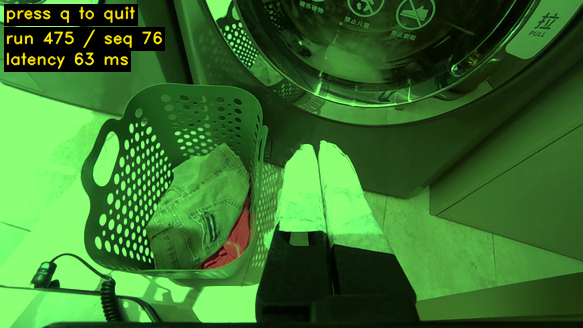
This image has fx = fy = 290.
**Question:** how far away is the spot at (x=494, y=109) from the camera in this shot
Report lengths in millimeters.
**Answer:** 527

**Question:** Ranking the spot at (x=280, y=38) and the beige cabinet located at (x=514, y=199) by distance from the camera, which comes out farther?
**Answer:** beige cabinet located at (x=514, y=199)

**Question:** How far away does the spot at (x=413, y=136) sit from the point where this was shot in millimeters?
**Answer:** 632

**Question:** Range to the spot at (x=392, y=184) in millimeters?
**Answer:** 819

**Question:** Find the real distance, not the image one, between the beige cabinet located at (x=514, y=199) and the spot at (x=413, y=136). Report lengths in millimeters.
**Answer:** 313

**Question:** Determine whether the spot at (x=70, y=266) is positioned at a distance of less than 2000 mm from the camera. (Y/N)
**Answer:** Y

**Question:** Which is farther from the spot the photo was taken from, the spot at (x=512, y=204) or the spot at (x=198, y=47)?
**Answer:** spot at (x=512, y=204)

